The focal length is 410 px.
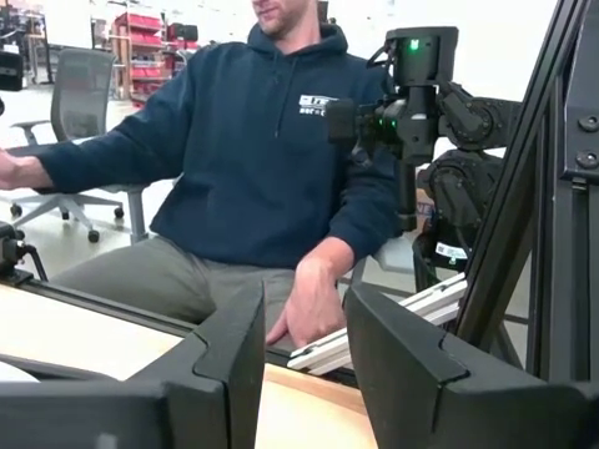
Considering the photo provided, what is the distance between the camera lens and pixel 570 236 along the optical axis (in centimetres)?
17.8

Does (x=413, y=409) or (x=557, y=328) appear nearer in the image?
(x=413, y=409)

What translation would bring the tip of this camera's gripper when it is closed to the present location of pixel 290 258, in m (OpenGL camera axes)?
(-0.019, -0.035, -0.547)

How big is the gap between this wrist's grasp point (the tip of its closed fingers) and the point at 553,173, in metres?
0.15

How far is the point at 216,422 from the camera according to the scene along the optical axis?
0.166ft

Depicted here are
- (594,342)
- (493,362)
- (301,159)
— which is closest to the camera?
(493,362)

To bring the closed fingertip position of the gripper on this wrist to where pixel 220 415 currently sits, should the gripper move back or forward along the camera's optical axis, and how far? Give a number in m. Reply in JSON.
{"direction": "back", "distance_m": 0.057}

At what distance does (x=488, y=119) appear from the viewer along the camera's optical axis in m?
0.44

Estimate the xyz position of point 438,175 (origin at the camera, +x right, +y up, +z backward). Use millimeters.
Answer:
(164, 58, -492)

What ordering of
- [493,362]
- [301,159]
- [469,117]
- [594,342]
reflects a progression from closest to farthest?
1. [493,362]
2. [594,342]
3. [469,117]
4. [301,159]

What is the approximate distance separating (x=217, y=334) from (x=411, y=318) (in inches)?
1.52

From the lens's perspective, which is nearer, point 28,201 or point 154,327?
point 154,327

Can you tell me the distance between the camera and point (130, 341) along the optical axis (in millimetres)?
353

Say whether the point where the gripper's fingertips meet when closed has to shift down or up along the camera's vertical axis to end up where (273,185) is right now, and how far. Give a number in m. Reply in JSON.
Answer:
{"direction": "up", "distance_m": 0.083}

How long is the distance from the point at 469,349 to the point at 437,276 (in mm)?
483

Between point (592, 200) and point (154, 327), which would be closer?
point (592, 200)

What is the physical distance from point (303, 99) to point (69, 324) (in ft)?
1.49

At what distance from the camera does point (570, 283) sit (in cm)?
17.0

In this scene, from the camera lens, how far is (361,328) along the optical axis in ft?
0.30

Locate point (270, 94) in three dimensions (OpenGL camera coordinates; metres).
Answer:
(-0.047, 0.205, -0.635)

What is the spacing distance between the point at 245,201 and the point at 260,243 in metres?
0.07

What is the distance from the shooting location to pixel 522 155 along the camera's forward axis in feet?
0.78

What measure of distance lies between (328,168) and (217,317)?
1.878ft

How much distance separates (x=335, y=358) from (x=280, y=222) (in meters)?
0.34

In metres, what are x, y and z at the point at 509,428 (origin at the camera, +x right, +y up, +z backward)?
(0.023, -0.022, -0.046)

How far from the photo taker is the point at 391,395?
0.252 ft

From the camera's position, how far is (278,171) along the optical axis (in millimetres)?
640
